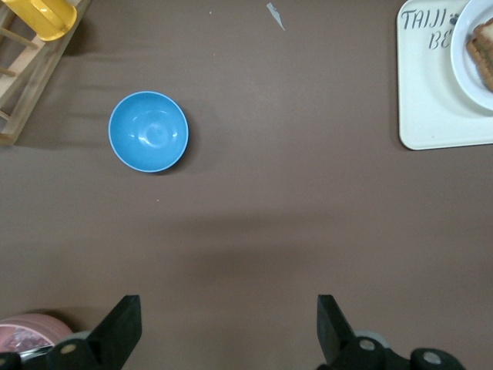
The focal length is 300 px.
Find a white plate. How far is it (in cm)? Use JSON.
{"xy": [470, 76], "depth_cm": 54.3}
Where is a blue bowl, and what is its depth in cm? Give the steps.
Position in the image: (148, 129)
Edge pixels: (148, 91), (148, 172)
Apparent size = 172 - 91 = 81 px
Physical size ≈ 13.7 cm
Depth = focal length · physical size / apparent size = 300 · 13.7 / 81 = 50.7 cm
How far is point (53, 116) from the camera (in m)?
0.547
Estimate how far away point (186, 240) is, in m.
0.578
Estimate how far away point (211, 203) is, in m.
0.569
